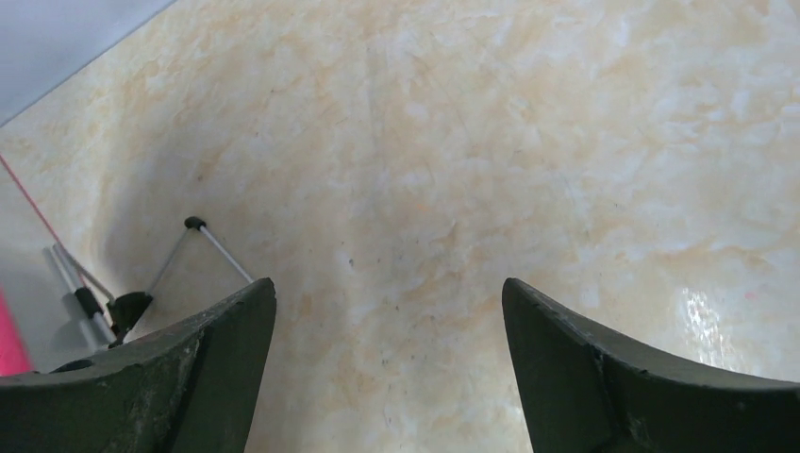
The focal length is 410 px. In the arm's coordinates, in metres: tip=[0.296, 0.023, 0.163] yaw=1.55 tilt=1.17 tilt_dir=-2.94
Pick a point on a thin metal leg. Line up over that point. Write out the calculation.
Thin metal leg: pixel (204, 230)
Where the gripper would land: (494, 307)
Offset right in the picture ≈ -0.295 m
Offset up in the picture ≈ 0.085 m
Picture right, in the arm's axes = (cos(yaw), sin(yaw)) = (cos(1.55), sin(1.55)) = (0.021, 1.000)
Picture up, in the arm's axes = (-sin(yaw), cos(yaw)) = (-1.000, 0.021)
Move = offset right * picture right + offset up * picture up = -0.295 * (0.021, 1.000) + 0.085 * (-1.000, 0.021) = (-0.091, -0.293) m
New position = tip + move = (0.296, 0.023) + (-0.091, -0.293) = (0.205, -0.270) m
Length of the move = sqrt((-0.091)^2 + (-0.293)^2) = 0.307 m
Already lined up (within 0.02 m)? 0.307 >= 0.02, so no
